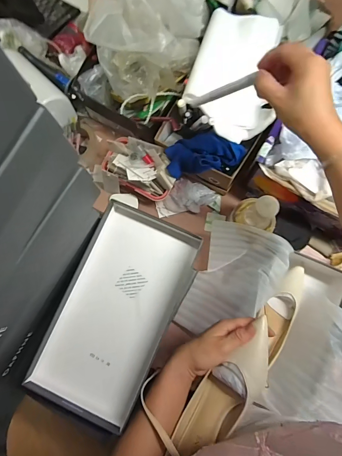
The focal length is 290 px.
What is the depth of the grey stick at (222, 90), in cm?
44.1
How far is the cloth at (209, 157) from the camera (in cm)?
59.4
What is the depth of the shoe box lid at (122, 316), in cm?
45.1
